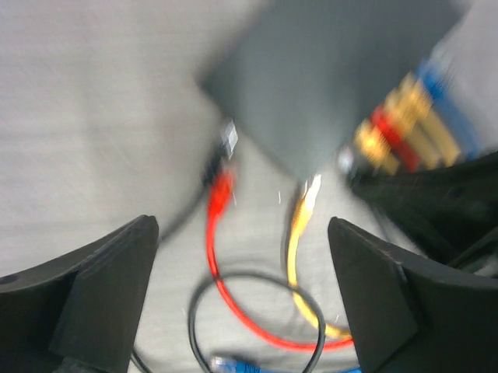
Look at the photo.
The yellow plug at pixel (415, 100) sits 21.4 centimeters from the camera.
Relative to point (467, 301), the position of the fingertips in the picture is higher.
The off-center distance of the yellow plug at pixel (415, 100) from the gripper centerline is 12.1 centimeters right.
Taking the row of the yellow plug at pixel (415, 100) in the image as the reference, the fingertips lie below it.
